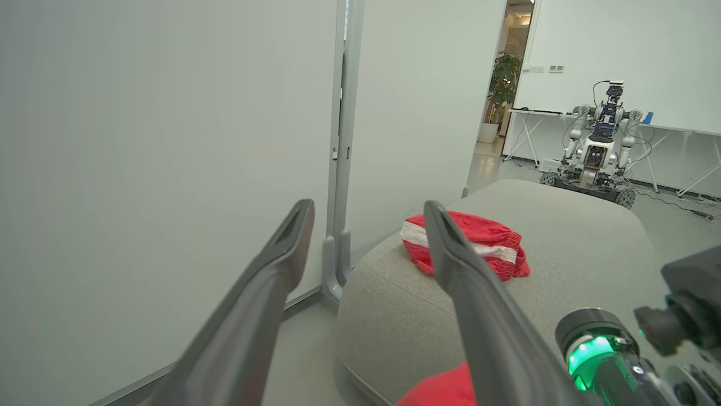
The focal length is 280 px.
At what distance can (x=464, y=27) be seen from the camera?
105.3cm

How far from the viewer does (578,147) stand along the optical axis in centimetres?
239.0

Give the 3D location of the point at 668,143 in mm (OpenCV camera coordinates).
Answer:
(3046, -489, 2576)

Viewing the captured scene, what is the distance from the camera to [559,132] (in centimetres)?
321.7

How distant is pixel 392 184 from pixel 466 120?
22.91 inches

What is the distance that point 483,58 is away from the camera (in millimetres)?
1251

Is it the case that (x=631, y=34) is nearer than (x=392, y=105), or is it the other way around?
(x=392, y=105)

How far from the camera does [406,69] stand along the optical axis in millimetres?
861

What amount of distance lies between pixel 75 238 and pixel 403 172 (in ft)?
2.847

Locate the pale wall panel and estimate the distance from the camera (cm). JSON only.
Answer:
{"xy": [141, 141], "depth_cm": 41.4}

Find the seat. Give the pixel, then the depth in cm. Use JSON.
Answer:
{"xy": [563, 237], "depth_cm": 62.1}

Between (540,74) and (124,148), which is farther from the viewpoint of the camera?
(540,74)

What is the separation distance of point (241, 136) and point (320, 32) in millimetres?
292

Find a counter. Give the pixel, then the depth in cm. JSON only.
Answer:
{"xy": [535, 117], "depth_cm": 337.9}

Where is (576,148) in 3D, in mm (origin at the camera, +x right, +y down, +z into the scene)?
(1911, -399, 2401)

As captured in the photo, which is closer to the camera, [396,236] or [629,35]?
[396,236]

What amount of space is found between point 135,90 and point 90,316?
369mm

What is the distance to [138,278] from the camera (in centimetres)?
46.2

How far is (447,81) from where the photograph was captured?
3.512 ft

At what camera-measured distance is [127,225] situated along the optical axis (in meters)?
0.430
